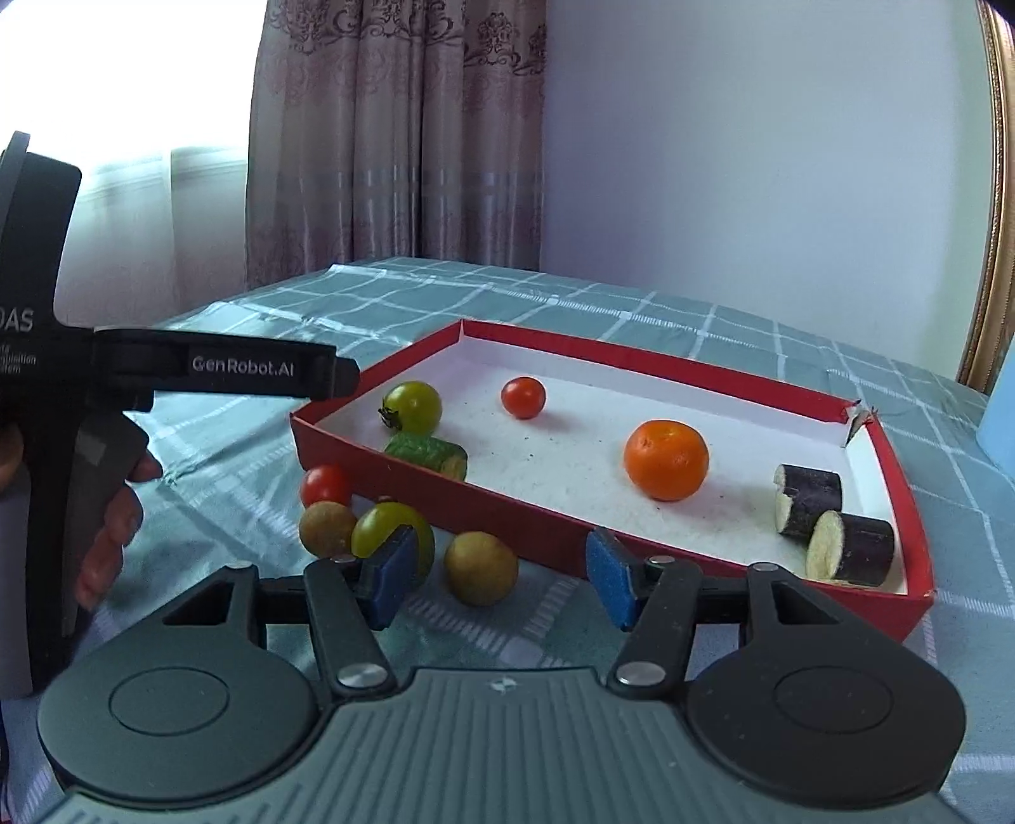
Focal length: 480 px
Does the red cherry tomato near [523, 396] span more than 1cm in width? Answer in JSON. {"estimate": true}
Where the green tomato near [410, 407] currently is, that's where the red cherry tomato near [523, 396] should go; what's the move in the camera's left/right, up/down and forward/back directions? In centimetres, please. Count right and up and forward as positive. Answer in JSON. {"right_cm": -6.4, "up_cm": -0.8, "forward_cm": -2.9}
